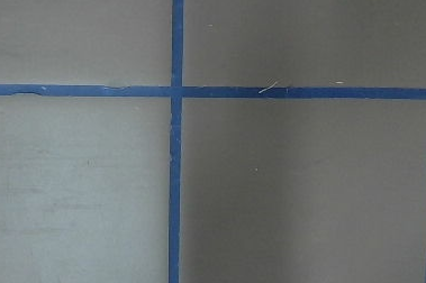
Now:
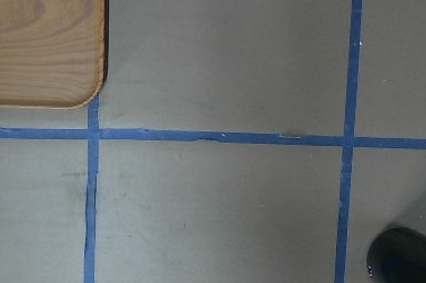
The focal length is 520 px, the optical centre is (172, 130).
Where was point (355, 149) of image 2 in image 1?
[184, 100]
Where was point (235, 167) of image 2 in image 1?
[58, 122]
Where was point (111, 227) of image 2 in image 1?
out of view
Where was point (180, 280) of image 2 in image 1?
[7, 242]
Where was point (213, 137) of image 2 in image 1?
[33, 90]
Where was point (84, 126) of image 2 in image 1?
out of view
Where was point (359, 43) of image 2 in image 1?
out of view
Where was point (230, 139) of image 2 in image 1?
[52, 92]
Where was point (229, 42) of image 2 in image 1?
out of view
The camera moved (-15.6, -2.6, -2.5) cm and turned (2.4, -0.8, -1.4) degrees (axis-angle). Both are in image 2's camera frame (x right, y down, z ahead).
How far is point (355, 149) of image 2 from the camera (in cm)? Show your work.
In image 1: (184, 100)
Lens distortion: small
Without the rotation = (184, 100) rotated by (-2.4, 0.8, 1.4) degrees = (192, 122)
Parallax in x = 192 - 355 = -163 px
Pixels from centre = 192 - 172 = 20 px
Depth = (focal length * move right - pixels from centre * move ahead) / parallax = (520 * (-15.6) - 20 * (-2.5)) / (-163) = (-8112 - (-50)) / (-163) = -8062 / (-163) = 49.5 cm
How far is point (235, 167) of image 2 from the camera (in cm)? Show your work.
In image 1: (58, 122)
Lens distortion: small
Without the rotation = (58, 122) rotated by (-2.4, 0.8, 1.4) degrees = (66, 141)
Parallax in x = 66 - 235 = -169 px
Pixels from centre = 66 - 172 = -106 px
Depth = (focal length * move right - pixels from centre * move ahead) / parallax = (520 * (-15.6) - (-106) * (-2.5)) / (-169) = (-8112 - 265) / (-169) = -8377 / (-169) = 49.6 cm
